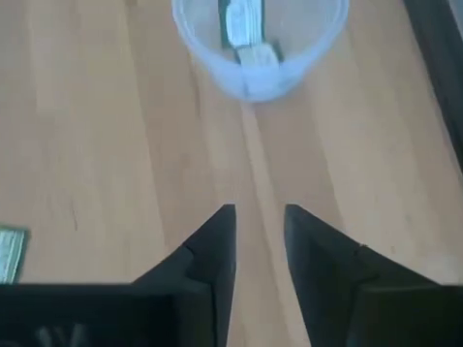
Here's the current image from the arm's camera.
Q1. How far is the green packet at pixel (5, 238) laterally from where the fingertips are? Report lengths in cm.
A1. Measured left/right from the fingertips, the green packet at pixel (5, 238) sits 19.9 cm to the left.

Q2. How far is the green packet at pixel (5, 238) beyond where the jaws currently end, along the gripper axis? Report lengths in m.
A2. Looking down the gripper's axis, the fingertips are behind the green packet at pixel (5, 238) by 0.132 m.

